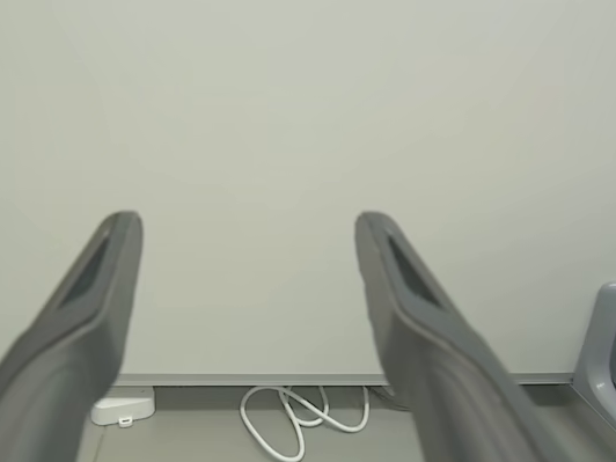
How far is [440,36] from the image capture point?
2.284ft

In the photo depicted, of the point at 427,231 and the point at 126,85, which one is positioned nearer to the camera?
the point at 126,85

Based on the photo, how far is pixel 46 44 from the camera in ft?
2.07

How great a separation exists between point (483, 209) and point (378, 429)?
0.37 metres

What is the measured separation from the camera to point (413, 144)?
749mm

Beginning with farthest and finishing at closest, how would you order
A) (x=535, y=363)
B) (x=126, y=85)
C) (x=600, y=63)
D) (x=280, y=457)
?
1. (x=535, y=363)
2. (x=280, y=457)
3. (x=600, y=63)
4. (x=126, y=85)

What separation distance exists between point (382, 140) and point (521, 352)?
0.42 m

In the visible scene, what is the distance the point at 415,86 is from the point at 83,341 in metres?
0.69

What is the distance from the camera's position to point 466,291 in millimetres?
854

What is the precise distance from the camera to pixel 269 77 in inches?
26.98

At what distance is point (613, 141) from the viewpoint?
0.79 m

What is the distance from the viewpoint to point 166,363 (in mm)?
832

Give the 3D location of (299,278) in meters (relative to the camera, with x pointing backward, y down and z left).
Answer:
(-0.807, 0.066, 0.012)

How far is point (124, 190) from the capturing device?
71.7 cm

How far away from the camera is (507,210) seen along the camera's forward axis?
0.81m

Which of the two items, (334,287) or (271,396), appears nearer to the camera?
(334,287)

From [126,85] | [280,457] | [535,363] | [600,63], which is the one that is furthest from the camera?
[535,363]

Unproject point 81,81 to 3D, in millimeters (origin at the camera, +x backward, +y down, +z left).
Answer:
(-654, -180, 272)

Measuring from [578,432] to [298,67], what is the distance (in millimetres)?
717

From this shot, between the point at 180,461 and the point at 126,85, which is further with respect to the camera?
the point at 180,461

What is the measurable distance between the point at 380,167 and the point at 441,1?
21.9cm

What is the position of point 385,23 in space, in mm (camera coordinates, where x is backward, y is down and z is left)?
(-680, -253, -95)

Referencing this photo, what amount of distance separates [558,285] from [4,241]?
0.79 metres
